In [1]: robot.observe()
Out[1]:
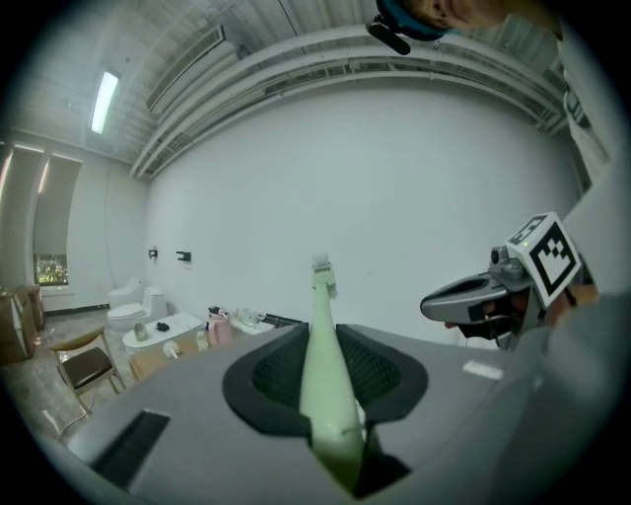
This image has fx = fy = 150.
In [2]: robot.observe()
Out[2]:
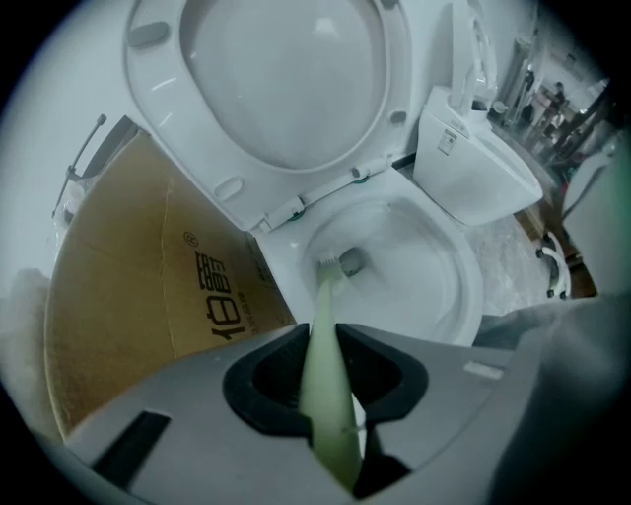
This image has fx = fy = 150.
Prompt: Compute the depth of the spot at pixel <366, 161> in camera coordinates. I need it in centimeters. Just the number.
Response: 26.0

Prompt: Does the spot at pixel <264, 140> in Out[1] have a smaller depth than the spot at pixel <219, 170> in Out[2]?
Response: no

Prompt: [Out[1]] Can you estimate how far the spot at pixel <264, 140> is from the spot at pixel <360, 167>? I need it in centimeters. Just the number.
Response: 84.6

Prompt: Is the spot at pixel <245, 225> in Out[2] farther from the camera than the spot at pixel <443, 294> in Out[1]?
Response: yes

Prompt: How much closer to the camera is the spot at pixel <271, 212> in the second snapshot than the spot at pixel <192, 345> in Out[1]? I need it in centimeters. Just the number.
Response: 31.7

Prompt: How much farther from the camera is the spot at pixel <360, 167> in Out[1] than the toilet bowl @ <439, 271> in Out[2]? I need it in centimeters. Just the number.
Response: 54.9

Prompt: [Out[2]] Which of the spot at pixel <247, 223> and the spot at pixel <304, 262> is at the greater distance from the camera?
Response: spot at pixel <304, 262>

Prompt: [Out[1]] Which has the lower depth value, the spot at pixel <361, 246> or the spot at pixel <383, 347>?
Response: spot at pixel <383, 347>

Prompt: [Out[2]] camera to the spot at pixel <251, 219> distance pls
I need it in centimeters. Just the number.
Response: 22.9

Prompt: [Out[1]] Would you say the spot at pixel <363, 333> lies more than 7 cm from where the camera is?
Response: yes

